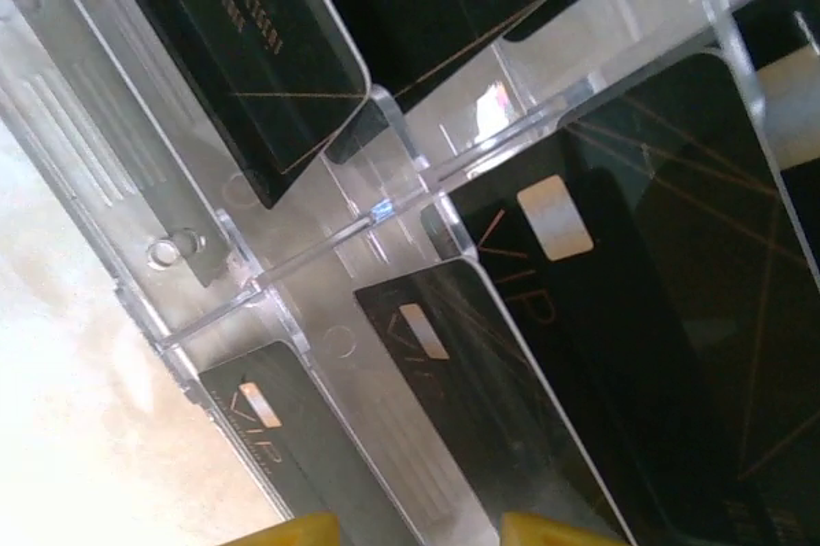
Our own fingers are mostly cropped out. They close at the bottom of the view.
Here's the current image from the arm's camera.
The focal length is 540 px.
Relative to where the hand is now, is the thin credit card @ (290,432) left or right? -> left
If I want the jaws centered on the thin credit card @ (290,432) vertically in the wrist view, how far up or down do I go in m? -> 0.006 up
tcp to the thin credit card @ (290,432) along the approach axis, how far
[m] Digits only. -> 0.023
